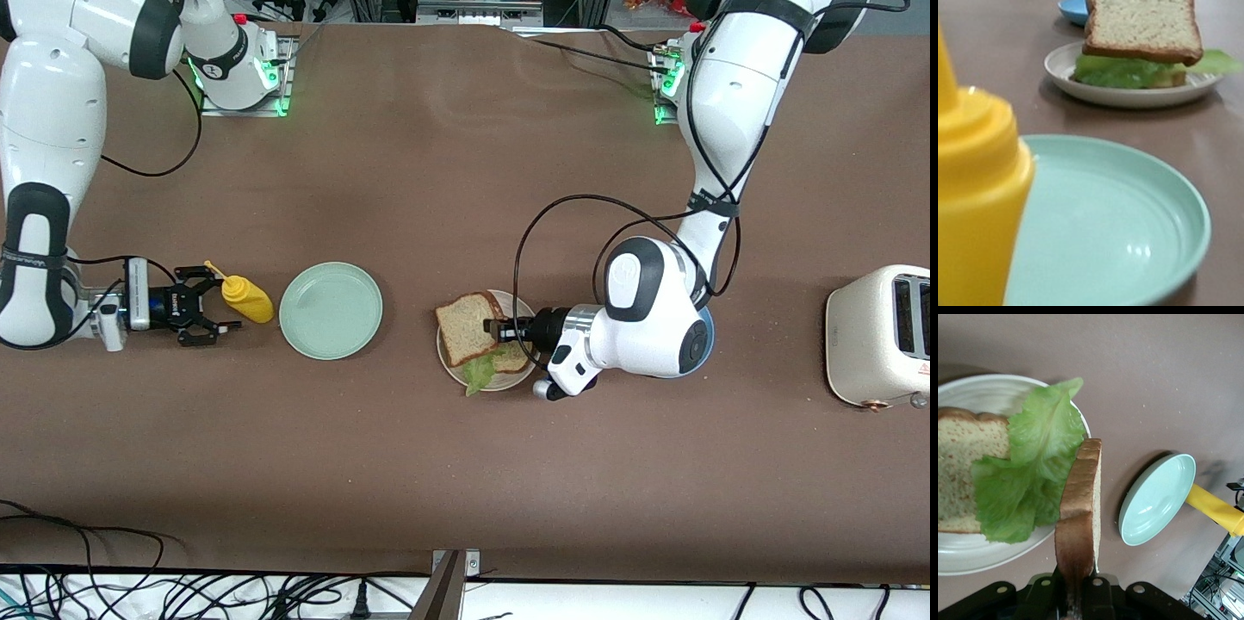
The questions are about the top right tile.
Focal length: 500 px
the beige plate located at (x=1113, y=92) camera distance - 0.50m
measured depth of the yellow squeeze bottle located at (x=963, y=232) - 0.10m
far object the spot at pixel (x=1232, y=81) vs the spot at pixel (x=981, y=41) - the spot at pixel (x=981, y=41)
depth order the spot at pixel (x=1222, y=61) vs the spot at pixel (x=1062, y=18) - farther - the spot at pixel (x=1062, y=18)
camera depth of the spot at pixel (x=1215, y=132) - 0.48m
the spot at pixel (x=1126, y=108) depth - 0.53m
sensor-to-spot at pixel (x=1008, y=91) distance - 0.57m
